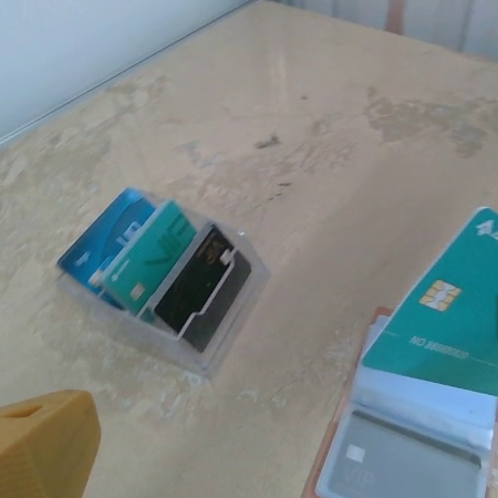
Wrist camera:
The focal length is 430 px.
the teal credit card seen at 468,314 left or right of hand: right
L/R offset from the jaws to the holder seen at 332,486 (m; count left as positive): -0.02
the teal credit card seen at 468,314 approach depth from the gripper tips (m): 0.04
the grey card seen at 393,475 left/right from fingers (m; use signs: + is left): -0.06
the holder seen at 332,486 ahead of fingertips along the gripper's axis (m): 0.11
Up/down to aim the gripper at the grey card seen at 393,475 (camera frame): down
